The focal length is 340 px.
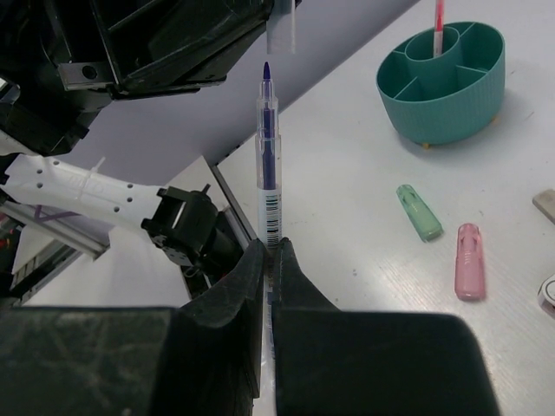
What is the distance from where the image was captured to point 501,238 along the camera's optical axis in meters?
0.36

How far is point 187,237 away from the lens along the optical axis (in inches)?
16.42

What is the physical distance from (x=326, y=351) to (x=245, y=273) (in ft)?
0.24

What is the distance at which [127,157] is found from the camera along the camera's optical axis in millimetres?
677

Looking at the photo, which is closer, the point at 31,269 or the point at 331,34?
the point at 331,34

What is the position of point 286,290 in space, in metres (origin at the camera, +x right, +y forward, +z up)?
(0.000, 0.089, -0.022)

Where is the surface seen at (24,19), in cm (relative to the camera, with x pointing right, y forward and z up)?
(-15.7, 20.3, 11.2)

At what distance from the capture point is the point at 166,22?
0.14m

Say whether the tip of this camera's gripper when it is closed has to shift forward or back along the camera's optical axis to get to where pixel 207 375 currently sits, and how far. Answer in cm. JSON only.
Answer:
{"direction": "back", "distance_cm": 10.1}

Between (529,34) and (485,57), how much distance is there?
5.33 inches

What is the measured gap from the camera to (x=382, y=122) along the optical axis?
54.1cm

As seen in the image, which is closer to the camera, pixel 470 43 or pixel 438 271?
pixel 438 271

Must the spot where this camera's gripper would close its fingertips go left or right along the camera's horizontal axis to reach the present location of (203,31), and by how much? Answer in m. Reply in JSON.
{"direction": "left", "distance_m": 0.024}

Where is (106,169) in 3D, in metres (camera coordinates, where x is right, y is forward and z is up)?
(-0.357, 0.675, 0.072)

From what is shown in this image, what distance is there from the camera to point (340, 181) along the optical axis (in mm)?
516

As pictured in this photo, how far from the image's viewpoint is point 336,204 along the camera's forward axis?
49.4cm

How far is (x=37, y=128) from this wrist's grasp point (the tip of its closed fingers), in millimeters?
218

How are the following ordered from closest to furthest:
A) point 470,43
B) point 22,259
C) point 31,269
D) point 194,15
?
point 194,15, point 470,43, point 31,269, point 22,259

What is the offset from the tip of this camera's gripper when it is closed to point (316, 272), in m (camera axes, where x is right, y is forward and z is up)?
(0.048, 0.298, -0.069)

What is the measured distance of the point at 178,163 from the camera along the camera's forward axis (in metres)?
0.73

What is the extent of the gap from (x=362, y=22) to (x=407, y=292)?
59.4 centimetres

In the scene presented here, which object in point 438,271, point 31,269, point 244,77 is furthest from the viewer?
point 31,269

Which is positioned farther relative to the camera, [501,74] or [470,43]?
[470,43]

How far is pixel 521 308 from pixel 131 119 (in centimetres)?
66.1

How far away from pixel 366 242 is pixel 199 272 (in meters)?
0.27

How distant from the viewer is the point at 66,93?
0.758ft

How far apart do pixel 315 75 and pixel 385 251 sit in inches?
18.45
